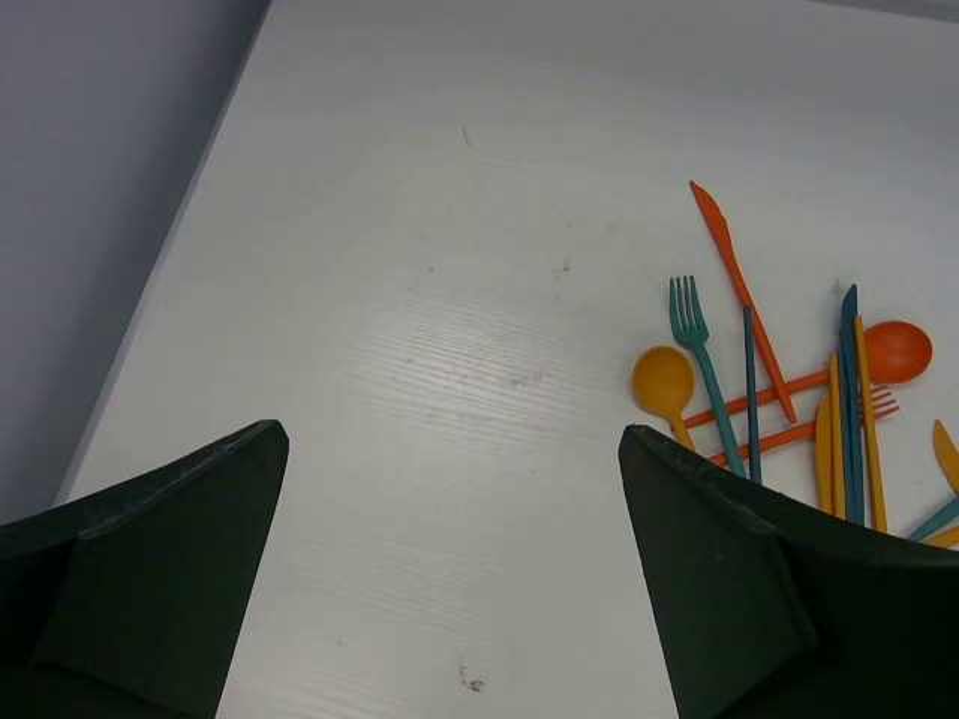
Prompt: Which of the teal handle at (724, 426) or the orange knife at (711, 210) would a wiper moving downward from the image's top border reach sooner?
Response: The orange knife

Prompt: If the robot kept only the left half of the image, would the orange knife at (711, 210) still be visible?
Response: No

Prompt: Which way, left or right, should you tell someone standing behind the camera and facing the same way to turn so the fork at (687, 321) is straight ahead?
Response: Right

